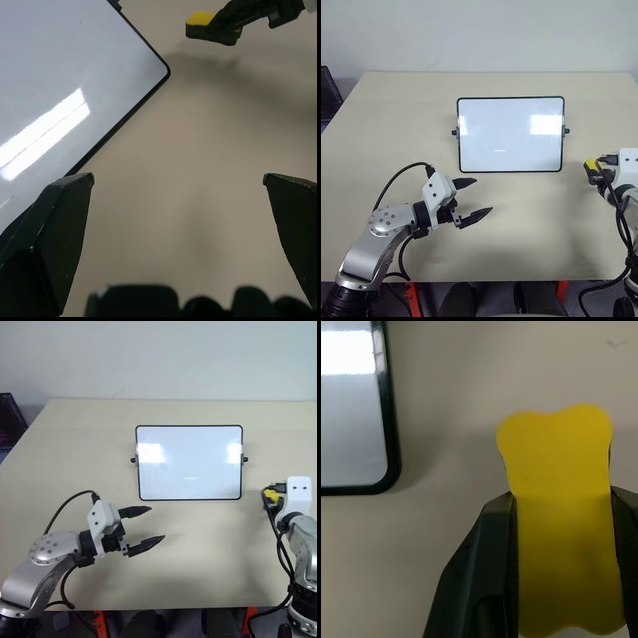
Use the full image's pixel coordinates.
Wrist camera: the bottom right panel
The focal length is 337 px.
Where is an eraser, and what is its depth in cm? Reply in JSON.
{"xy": [559, 515], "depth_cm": 8.9}
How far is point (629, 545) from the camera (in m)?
0.078
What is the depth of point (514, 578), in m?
0.073
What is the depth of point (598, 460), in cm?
9.3
